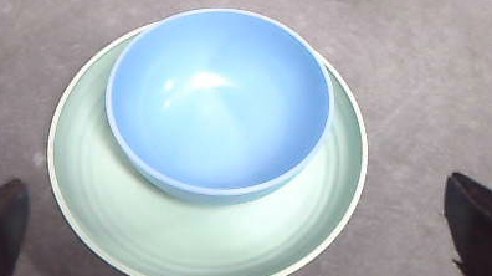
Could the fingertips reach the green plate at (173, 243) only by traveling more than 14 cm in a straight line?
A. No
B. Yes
B
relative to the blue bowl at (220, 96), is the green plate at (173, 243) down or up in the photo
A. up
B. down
B
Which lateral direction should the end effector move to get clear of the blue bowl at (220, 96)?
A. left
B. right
B
